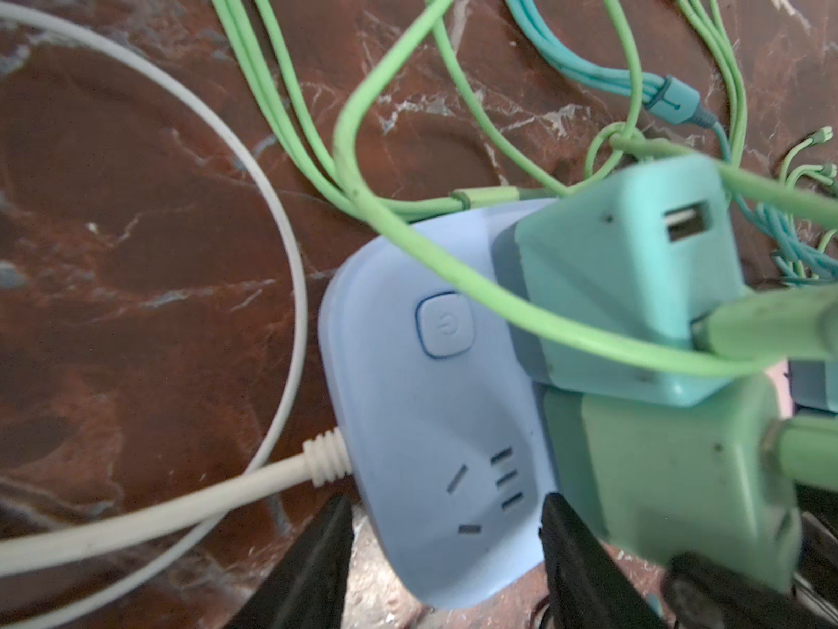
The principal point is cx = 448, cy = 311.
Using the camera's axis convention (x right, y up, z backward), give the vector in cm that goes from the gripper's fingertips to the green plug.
(4.7, 1.9, 2.2)
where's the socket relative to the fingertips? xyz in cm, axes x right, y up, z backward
(-0.5, 3.2, 0.5)
